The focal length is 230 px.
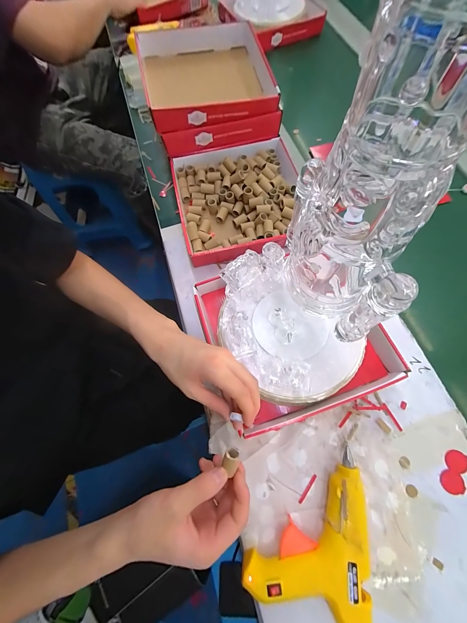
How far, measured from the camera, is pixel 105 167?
72.6cm

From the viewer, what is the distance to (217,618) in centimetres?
76.6

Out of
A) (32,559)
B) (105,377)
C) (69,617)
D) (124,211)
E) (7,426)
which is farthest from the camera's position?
(124,211)

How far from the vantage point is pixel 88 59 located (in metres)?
0.834

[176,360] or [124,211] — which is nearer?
[176,360]

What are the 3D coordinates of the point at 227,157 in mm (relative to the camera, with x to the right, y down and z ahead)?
(-12, -308, 463)

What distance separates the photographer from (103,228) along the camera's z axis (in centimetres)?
114.5

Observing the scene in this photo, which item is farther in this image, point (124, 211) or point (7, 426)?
point (124, 211)

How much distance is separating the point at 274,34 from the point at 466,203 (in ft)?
2.211

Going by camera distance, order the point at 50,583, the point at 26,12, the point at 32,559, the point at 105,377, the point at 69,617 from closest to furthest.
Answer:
the point at 50,583
the point at 32,559
the point at 105,377
the point at 26,12
the point at 69,617

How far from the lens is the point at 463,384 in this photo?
0.468 m

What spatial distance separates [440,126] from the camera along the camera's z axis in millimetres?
93

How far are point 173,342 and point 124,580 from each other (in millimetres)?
841

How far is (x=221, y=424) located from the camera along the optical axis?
0.334m

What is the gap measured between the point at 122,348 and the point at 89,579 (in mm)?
293

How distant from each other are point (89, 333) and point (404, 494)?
53.2 centimetres

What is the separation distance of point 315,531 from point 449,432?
0.226 metres

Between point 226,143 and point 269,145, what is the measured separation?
3.55 inches

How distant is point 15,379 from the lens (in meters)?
0.354

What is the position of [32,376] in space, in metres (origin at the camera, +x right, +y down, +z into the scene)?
(-0.318, 0.102, 0.367)

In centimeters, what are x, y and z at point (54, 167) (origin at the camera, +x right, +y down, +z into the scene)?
(-62.2, -50.2, 80.7)

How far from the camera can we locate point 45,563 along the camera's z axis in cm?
23.0

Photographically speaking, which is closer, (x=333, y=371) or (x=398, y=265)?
(x=333, y=371)
